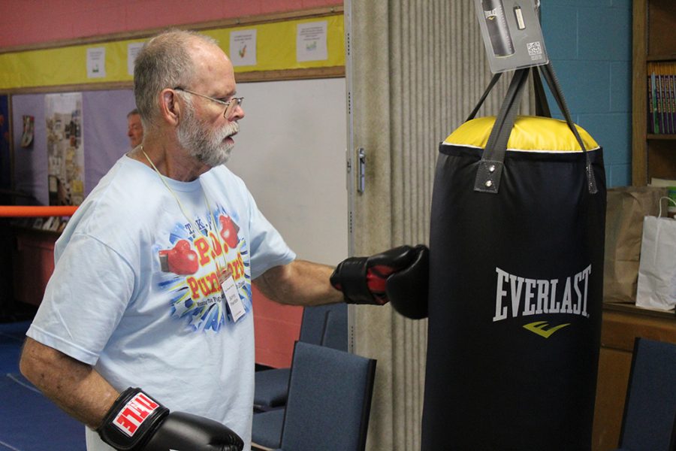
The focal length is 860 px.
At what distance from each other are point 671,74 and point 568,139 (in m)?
2.35

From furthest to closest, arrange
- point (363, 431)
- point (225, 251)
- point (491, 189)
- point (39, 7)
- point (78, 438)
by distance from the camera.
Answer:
point (39, 7) > point (78, 438) > point (363, 431) > point (225, 251) > point (491, 189)

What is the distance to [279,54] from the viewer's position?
4.54 m

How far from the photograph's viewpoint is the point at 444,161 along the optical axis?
1688 mm

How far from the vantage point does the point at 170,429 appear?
1.62m

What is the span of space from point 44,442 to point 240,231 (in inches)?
112

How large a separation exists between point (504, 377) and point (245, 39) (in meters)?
3.45

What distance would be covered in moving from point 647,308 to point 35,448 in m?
2.90

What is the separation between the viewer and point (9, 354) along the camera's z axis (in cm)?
604

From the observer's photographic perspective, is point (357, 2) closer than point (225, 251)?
No

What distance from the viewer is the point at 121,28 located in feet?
19.1

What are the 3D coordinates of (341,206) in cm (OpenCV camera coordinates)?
(2, -10, 430)

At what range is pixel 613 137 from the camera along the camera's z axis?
3879 millimetres

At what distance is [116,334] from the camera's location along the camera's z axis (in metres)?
1.70

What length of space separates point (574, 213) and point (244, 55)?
3.39 metres

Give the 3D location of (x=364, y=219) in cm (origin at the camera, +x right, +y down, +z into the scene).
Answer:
(9, -2, 275)

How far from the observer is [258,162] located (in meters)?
4.73

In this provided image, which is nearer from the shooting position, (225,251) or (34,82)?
(225,251)

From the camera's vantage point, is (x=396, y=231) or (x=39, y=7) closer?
(x=396, y=231)

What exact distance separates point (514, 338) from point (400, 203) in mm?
1175

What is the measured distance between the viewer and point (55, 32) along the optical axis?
21.8 ft

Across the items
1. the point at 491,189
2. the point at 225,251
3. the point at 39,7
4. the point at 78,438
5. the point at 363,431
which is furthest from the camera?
the point at 39,7

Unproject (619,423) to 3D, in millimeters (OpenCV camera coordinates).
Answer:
(1110, 781, 3385)
